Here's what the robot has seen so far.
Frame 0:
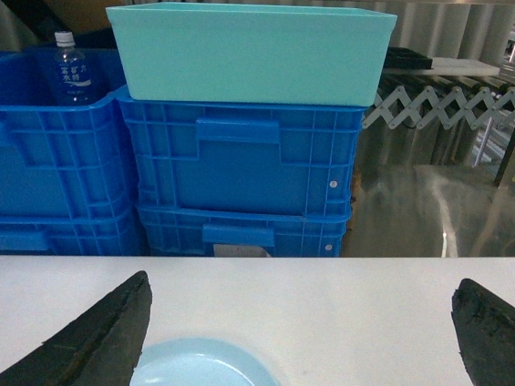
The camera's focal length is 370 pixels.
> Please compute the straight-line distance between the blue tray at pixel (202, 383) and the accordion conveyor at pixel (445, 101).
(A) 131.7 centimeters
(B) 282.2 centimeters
(A) 131.7 centimeters
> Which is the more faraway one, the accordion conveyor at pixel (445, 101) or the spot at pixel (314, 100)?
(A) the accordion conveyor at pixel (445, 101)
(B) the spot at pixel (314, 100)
(A) the accordion conveyor at pixel (445, 101)
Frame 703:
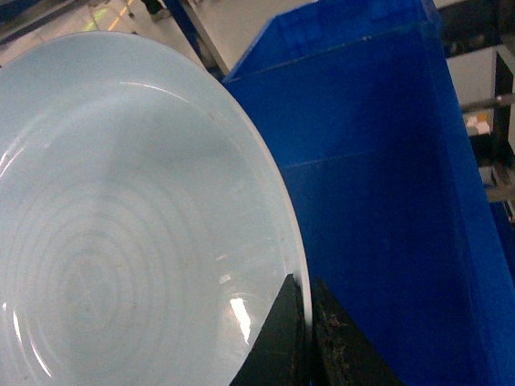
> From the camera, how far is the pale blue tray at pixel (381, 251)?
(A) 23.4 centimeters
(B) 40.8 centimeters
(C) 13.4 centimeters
(B) 40.8 centimeters
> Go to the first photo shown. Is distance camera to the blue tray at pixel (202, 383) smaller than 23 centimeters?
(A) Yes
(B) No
(B) No
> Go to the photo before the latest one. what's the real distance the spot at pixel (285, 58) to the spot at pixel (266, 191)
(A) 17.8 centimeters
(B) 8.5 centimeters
(A) 17.8 centimeters
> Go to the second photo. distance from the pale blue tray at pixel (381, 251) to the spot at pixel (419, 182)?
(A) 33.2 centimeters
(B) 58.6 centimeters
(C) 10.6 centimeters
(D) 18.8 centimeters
(C) 10.6 centimeters
